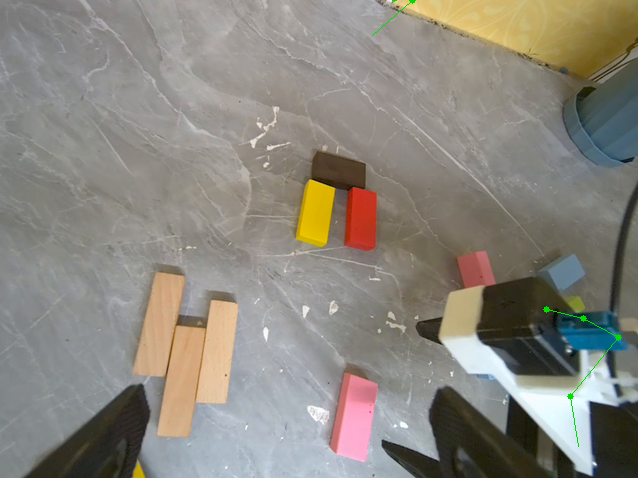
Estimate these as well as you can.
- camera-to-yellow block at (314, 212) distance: 308 millimeters
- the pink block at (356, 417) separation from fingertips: 206 millimeters
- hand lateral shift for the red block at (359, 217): right by 80 millimeters
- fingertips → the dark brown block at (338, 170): 268 millimeters
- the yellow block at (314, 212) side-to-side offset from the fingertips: right by 31 millimeters
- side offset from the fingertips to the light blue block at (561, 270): right by 349 millimeters
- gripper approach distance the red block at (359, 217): 230 millimeters
